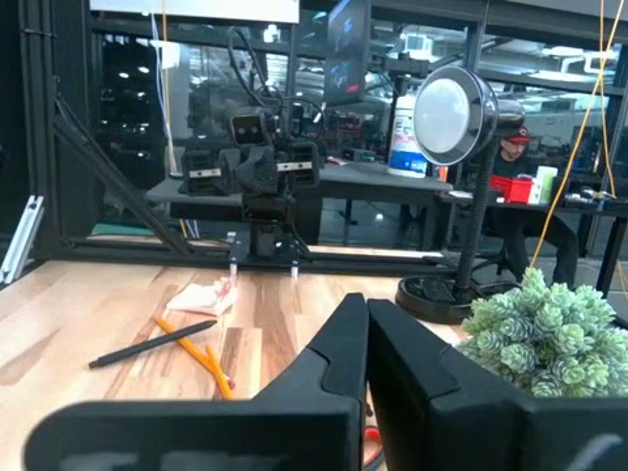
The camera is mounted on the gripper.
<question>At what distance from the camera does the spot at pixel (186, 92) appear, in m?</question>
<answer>3.379 m.</answer>
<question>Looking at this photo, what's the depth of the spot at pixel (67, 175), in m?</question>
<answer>0.761 m.</answer>
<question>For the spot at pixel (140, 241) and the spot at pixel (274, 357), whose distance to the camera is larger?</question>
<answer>The spot at pixel (140, 241).</answer>
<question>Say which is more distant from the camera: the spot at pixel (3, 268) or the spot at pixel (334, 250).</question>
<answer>The spot at pixel (334, 250).</answer>
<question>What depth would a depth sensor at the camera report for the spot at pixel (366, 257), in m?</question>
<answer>0.835 m.</answer>
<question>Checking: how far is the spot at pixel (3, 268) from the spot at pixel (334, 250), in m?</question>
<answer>0.560 m.</answer>
